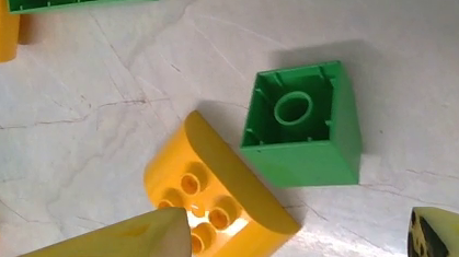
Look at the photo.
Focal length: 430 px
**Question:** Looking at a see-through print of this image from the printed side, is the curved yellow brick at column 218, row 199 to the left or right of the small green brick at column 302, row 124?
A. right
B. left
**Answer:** B. left

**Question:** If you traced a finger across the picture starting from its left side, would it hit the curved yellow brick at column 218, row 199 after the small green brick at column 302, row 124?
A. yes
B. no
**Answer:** B. no

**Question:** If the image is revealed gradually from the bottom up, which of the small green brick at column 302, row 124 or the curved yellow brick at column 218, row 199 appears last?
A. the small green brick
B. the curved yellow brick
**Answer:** A. the small green brick

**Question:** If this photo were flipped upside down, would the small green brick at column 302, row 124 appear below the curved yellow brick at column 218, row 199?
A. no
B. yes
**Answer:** B. yes

